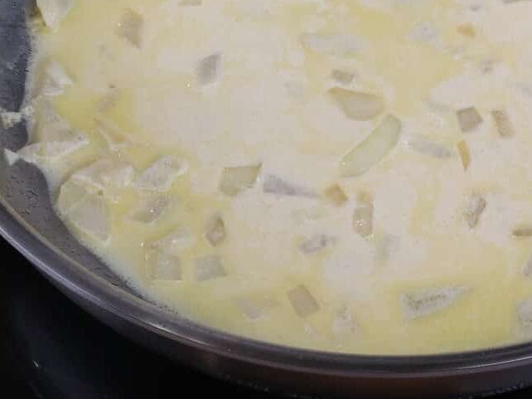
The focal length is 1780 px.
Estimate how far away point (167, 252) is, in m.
0.54
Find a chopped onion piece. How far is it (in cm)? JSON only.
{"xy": [429, 300], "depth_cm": 53.4}
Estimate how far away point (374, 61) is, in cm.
60.3
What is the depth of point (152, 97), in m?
0.59
